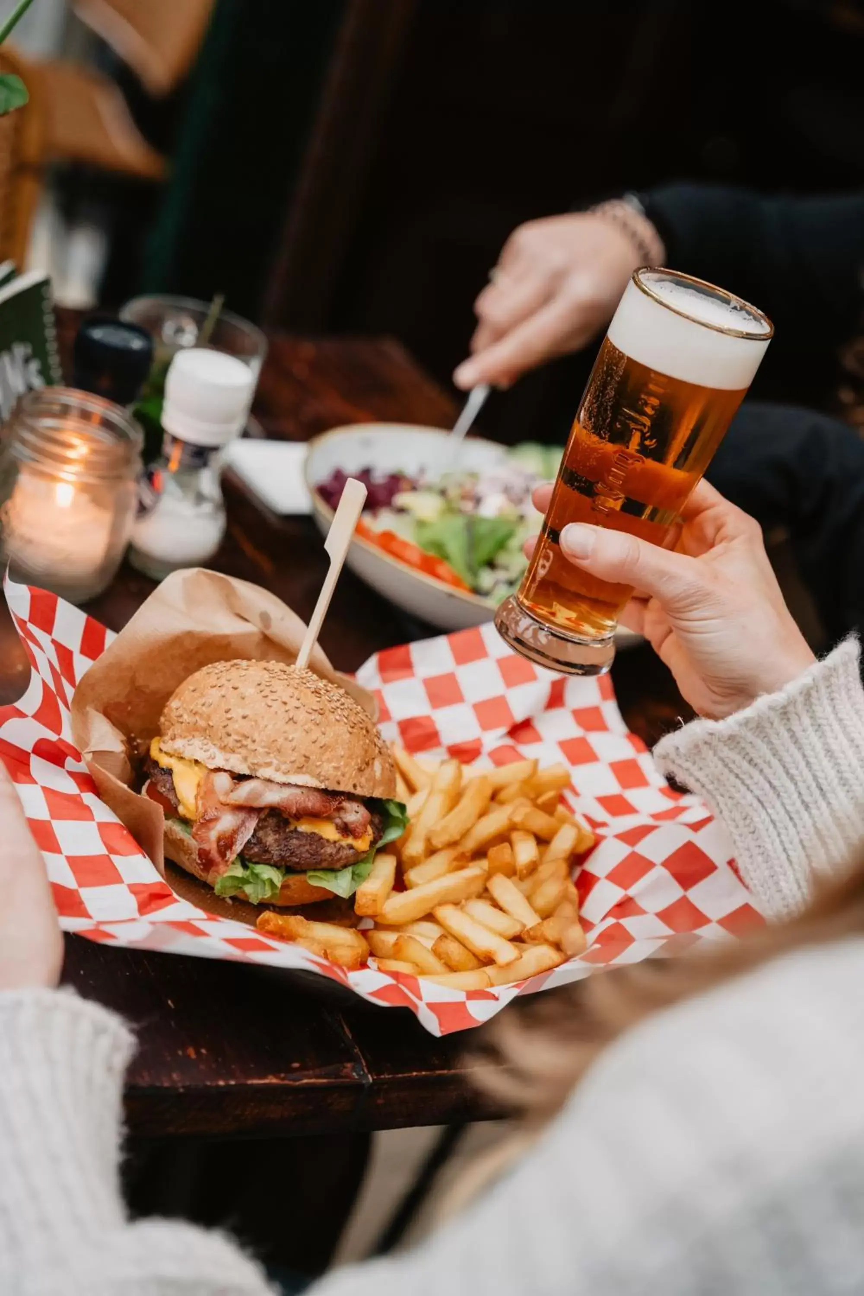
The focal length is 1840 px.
- grip width for the burger: 10.5 centimeters
- the salad bowl @ column 421, row 500 actual length: 21.5 centimeters
- the burger distance from lens: 74.7 centimeters
